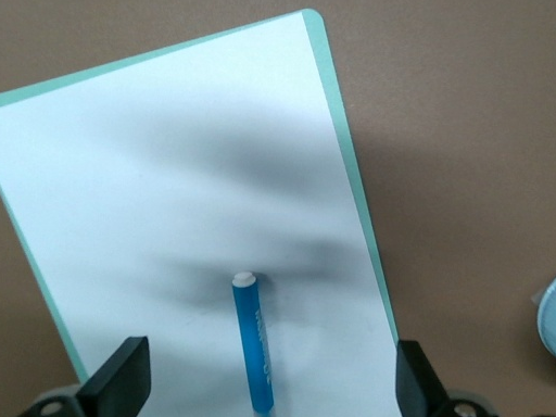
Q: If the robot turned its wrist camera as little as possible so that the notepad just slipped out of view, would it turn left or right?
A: right
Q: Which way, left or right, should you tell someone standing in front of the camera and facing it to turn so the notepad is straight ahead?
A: right
